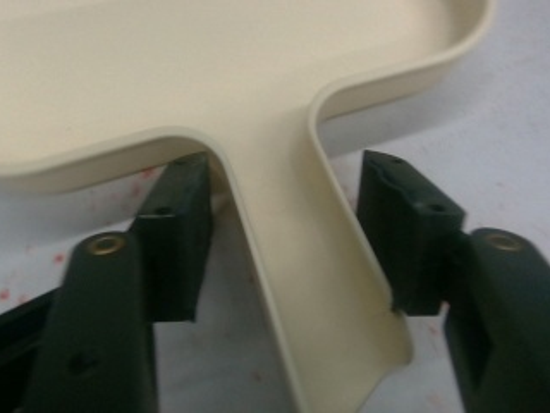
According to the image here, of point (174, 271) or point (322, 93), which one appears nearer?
point (174, 271)

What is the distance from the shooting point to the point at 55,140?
0.379 ft

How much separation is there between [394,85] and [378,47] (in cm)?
2.4

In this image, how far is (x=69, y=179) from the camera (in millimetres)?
99

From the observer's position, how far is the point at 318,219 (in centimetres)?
10.4

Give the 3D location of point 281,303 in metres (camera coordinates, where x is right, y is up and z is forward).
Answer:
(0.001, -0.025, 0.097)

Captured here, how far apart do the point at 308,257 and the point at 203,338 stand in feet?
0.111

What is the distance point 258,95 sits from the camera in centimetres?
12.3

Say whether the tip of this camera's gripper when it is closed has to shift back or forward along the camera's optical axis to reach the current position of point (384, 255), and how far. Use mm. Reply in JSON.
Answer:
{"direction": "back", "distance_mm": 25}

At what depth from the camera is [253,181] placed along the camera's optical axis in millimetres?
112

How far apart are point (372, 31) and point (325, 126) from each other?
44 millimetres

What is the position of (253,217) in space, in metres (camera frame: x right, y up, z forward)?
(-0.006, -0.003, 0.109)

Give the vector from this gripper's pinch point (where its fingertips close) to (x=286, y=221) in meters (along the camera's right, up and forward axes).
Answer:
(0.001, -0.009, 0.001)

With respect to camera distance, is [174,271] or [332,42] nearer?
[174,271]

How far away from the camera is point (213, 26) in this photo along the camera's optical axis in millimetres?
132

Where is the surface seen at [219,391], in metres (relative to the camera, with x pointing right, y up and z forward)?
(-0.014, -0.045, 0.091)

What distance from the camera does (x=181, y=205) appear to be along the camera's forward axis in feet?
0.218

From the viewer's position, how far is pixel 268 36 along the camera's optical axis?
0.430 feet

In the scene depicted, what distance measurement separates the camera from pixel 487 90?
12.7cm

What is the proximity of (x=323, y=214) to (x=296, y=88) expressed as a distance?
0.047 meters

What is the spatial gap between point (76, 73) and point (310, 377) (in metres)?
0.120

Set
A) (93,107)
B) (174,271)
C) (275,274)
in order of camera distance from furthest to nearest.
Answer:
(93,107), (275,274), (174,271)

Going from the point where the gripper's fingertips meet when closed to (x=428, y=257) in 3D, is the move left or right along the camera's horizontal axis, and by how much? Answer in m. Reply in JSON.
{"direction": "right", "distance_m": 0.027}

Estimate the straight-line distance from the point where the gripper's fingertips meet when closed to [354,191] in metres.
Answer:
0.021

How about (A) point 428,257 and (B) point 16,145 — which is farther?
(B) point 16,145

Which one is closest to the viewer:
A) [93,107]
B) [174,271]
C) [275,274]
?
[174,271]

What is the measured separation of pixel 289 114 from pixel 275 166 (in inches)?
0.75
